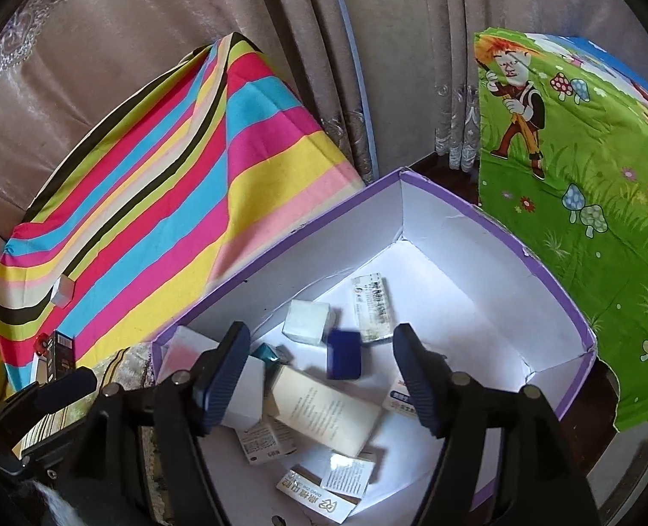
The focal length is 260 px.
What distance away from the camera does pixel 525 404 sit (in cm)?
5.6

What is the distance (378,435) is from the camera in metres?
0.213

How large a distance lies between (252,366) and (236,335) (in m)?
0.136

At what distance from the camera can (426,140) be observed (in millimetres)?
881

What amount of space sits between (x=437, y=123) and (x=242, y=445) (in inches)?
41.93

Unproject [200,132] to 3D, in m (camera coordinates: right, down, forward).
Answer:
(-0.201, -0.210, 0.355)

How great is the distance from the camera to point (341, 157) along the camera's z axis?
0.809ft

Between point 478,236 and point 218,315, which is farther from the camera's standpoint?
point 218,315

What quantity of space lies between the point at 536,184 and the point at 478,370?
339 mm

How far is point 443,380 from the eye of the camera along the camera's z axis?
0.072 m

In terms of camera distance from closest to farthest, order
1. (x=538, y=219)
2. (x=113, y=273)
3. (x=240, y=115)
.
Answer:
(x=240, y=115) < (x=113, y=273) < (x=538, y=219)

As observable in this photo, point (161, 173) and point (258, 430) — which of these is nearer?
point (258, 430)

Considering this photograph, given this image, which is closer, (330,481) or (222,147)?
(330,481)

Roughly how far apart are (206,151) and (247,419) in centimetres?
33.1

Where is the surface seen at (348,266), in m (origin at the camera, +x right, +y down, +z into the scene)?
(0.029, 0.004, 0.301)

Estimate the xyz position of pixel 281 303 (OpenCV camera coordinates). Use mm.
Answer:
(-46, 44, 275)

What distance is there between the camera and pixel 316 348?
27.7cm

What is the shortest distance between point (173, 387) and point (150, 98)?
2.262 ft

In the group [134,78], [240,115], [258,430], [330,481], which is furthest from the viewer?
[134,78]

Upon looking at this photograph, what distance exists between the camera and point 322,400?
0.202 metres

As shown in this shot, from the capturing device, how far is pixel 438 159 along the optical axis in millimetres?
961

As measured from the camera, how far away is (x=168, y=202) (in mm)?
317

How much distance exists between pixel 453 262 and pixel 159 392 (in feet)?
0.894
